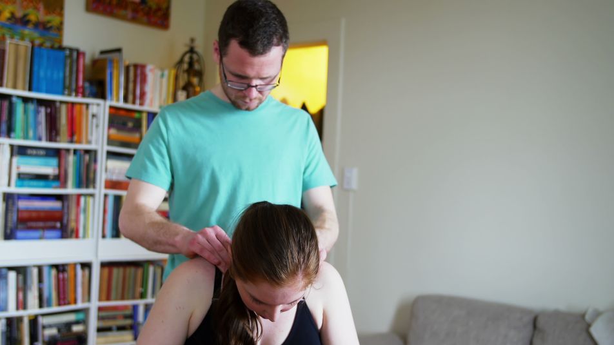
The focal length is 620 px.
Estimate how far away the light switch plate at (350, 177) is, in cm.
363.3
